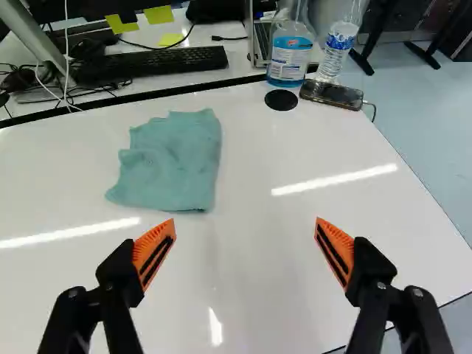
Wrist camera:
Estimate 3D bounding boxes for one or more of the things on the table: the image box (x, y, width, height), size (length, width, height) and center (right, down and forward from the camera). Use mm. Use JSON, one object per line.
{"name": "teal cloth", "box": [105, 108, 116, 103], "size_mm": [253, 208, 28], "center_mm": [-137, -55, 381]}

